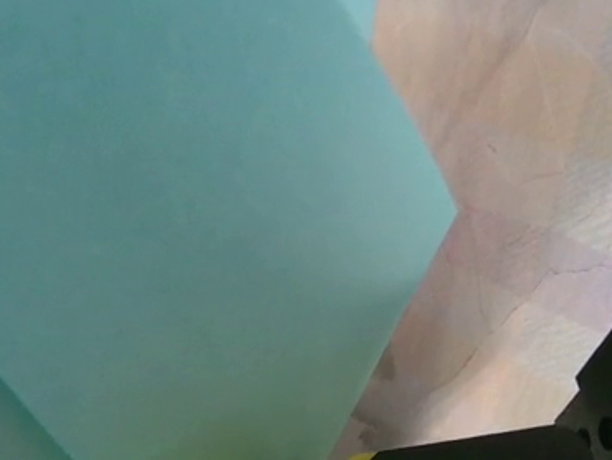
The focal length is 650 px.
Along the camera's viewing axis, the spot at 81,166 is 6.2cm out.
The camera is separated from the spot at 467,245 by 13.9cm.
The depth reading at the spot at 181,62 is 6.5cm.
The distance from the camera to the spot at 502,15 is 11.4cm.
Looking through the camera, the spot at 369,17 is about 8.7cm away.
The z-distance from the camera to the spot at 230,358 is 8.5cm.
